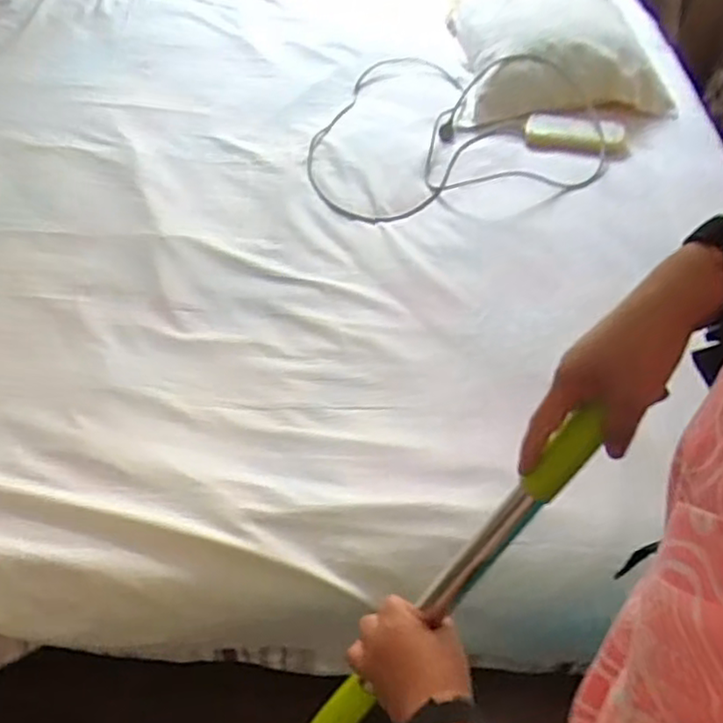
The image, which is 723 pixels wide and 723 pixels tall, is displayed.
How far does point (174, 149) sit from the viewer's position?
161.2 centimetres

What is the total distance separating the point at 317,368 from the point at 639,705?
3.011 ft

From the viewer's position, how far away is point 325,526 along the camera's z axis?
0.95 metres

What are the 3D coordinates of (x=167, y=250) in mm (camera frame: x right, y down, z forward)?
(-372, -212, 1350)

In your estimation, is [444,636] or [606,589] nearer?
[444,636]

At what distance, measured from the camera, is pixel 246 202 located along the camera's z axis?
4.841 feet

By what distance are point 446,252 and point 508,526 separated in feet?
2.91

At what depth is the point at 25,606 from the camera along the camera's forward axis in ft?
2.97

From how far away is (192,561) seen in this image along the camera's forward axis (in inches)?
36.11

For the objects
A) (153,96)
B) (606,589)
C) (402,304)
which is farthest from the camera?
(153,96)

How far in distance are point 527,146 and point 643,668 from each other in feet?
4.83

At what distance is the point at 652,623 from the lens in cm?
25.5

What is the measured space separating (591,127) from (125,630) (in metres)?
1.38

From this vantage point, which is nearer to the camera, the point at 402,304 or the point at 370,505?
the point at 370,505

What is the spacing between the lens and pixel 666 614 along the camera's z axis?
0.25m

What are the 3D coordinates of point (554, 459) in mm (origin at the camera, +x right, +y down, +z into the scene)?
(134, 68, 487)

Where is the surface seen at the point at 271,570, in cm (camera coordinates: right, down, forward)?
(-11.7, 27.2, 91.7)

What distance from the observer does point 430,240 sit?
137.5 centimetres

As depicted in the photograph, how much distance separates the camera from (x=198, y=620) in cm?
95.3

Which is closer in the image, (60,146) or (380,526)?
(380,526)

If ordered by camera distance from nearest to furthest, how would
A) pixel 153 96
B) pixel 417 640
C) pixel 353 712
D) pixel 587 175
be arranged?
pixel 417 640 < pixel 353 712 < pixel 587 175 < pixel 153 96

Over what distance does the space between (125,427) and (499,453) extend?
56.4cm

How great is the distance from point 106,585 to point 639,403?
726 mm
